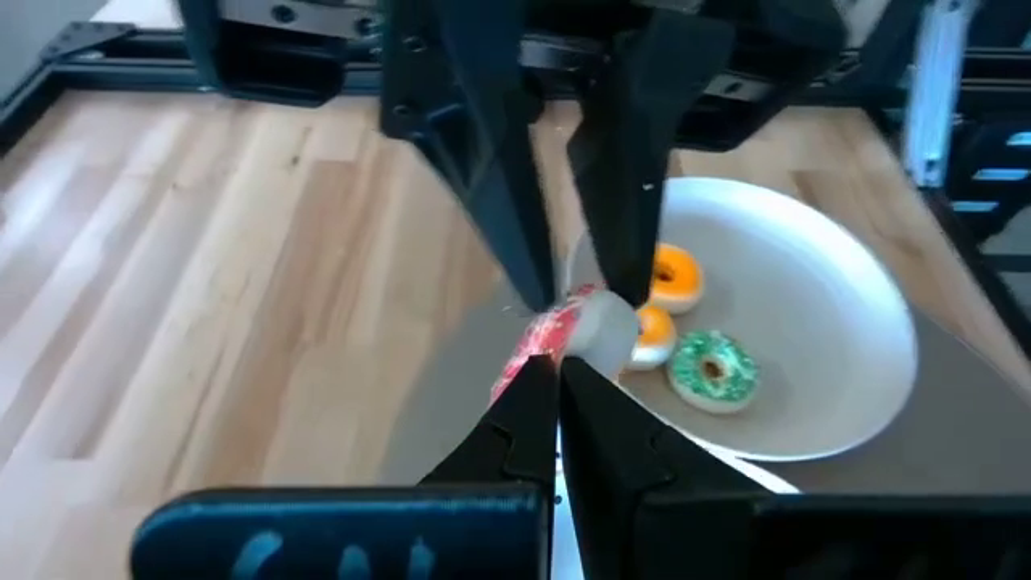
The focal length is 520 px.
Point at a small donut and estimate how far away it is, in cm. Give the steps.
Position in the image: (711, 369)
Edge pixels: (675, 353), (754, 392)
Apparent size = √((754 - 675)² + (392 - 353)²) = 88 px
Actual size ≈ 4.6 cm
Depth = focal length × actual size / apparent size = 520 × 4.6 / 88 = 27.2 cm
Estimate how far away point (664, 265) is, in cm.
33.0
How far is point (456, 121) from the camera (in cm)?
13.6
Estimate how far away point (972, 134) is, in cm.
49.8
